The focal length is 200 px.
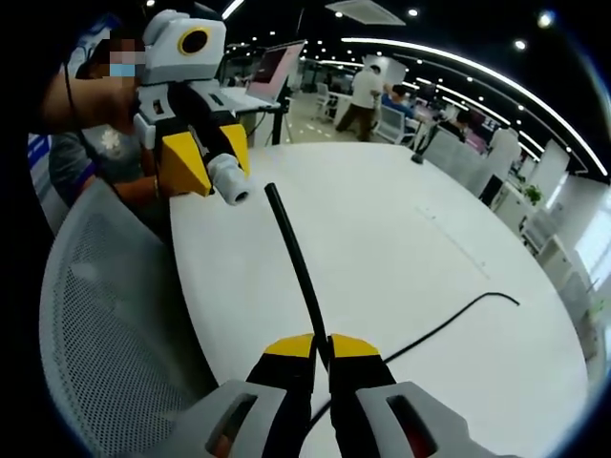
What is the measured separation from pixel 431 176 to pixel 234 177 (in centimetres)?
93.2

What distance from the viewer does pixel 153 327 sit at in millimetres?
182

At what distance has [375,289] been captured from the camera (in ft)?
0.99

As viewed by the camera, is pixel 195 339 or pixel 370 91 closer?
pixel 195 339

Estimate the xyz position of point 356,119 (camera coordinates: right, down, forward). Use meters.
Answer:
(0.804, -2.228, 3.312)

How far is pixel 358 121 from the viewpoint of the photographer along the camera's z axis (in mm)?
3215

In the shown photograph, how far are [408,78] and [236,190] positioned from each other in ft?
21.04

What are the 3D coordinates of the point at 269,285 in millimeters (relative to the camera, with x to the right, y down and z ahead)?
(-62, 69, 273)

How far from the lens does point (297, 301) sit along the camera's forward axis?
0.867ft

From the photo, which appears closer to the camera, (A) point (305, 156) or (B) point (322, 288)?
(B) point (322, 288)

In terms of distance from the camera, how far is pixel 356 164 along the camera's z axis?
0.65 metres

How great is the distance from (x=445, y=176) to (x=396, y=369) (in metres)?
1.00

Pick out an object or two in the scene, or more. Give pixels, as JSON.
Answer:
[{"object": "black cable", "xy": [291, 247]}]

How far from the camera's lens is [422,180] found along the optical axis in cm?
70.6

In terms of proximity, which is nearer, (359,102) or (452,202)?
(452,202)

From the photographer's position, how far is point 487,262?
41.7cm

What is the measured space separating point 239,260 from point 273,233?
0.08 metres

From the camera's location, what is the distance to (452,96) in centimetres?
362.6
